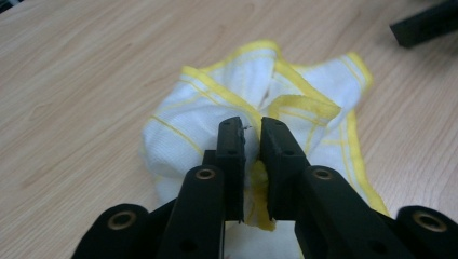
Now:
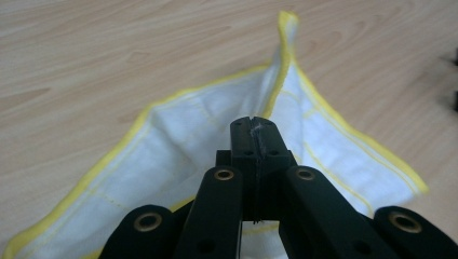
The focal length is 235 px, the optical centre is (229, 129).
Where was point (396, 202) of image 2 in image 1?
hidden
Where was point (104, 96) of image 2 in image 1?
[8, 164]
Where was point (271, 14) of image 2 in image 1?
[175, 12]
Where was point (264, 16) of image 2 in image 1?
[167, 17]
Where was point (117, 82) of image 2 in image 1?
[20, 145]
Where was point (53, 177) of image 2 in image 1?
out of view
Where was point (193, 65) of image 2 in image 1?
[95, 99]
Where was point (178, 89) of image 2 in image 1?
[80, 131]
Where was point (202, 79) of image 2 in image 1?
[104, 112]
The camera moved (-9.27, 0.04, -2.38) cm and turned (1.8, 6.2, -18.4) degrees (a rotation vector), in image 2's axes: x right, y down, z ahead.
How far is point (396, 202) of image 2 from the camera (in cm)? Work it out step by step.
In image 1: hidden, so can't triangulate
Depth by eye ≈ 17.4 cm
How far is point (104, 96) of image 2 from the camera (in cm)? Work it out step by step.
In image 1: (8, 164)
Lens distortion: small
With the camera's turn undone = (8, 164) rotated by (-1.8, -6.2, 18.4) degrees = (-46, 91)
Shift in x = -46 - 104 = -150 px
Pixels from centre = -46 - 229 = -275 px
Depth = (focal length · move right - pixels from centre · move ahead) / shift = (235 · (-9.27) - (-275) · (-2.38)) / (-150) = (-2178.45 - 654.5) / (-150) = -2832.95 / (-150) = 18.9 cm
